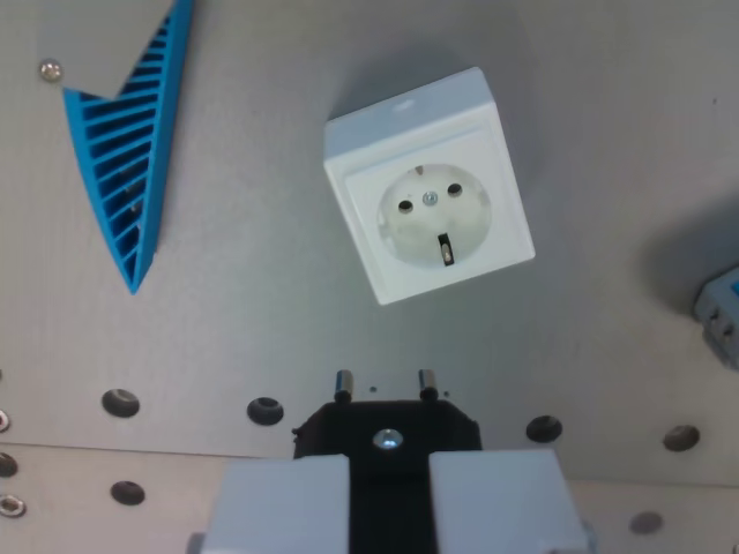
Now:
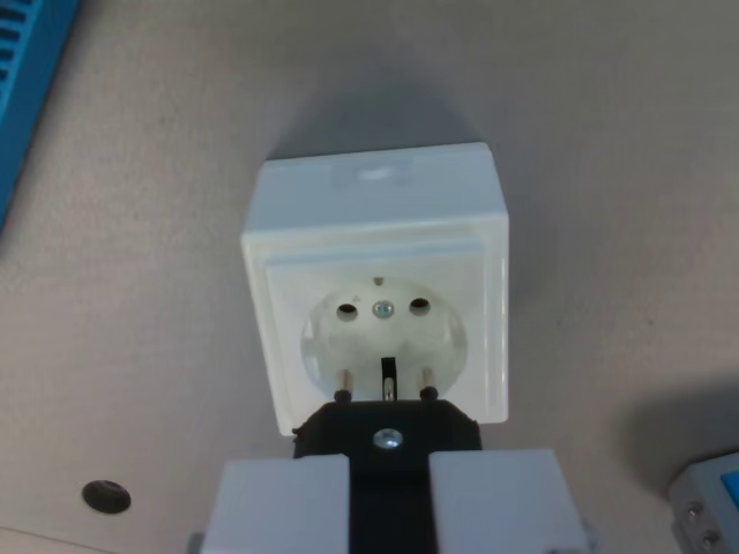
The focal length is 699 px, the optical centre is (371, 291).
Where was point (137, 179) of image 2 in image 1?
[244, 158]
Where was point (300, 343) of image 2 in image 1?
[378, 229]
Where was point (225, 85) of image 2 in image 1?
[289, 76]
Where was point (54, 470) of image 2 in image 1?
[226, 396]
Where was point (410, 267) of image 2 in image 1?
[437, 153]
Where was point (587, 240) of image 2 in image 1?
[571, 122]
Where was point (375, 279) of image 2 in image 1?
[417, 169]
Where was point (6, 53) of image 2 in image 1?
[154, 83]
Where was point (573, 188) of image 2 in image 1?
[549, 85]
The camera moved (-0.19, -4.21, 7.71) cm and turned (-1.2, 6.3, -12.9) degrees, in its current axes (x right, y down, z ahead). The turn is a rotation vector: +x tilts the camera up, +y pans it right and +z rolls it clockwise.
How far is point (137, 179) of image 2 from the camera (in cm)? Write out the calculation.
In image 1: (244, 158)
Lens distortion: small
Without the rotation = (244, 158) rotated by (1.2, -6.3, 12.9) degrees = (199, 105)
Parallax in y = 105 − 179 = -74 px
Pixels from centre = 105 − 291 = -186 px
Depth = (focal length × move down − pixels from centre × move ahead) / parallax = (699 × (-4.21) − (-186) × 7.71) / (-74) = (-2942.79 − (-1434.06)) / (-74) = -1508.73 / (-74) = 20.4 cm
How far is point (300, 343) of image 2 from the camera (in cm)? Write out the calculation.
In image 1: (378, 229)
Lens distortion: small
Without the rotation = (378, 229) rotated by (1.2, -6.3, 12.9) degrees = (317, 209)
Parallax in y = 209 − 343 = -134 px
Pixels from centre = 209 − 291 = -82 px
Depth = (focal length × move down − pixels from centre × move ahead) / parallax = (699 × (-4.21) − (-82) × 7.71) / (-134) = (-2942.79 − (-632.22)) / (-134) = -2310.57 / (-134) = 17.2 cm
